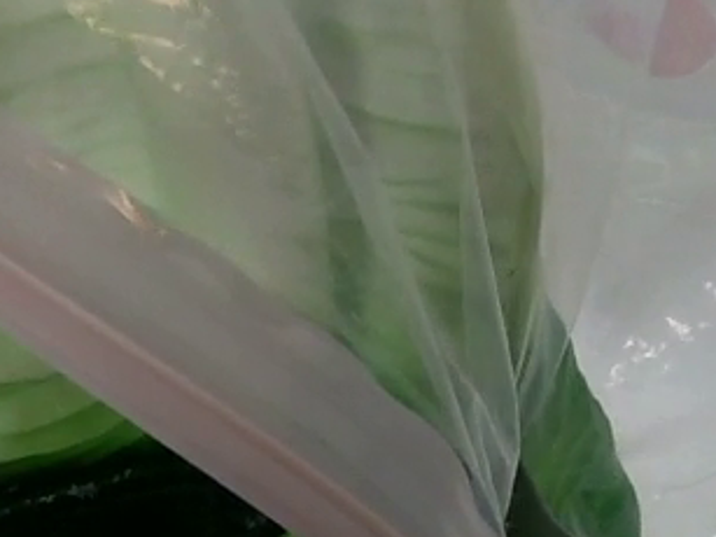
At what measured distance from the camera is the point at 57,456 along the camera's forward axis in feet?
0.44

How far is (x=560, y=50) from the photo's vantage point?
0.983 ft

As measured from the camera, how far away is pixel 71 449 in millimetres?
134

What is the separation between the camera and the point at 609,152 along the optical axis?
301 millimetres

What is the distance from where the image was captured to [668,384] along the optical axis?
309mm

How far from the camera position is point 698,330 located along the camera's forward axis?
304mm

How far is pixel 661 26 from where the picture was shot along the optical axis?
29.6 centimetres

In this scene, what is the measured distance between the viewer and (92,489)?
135 millimetres
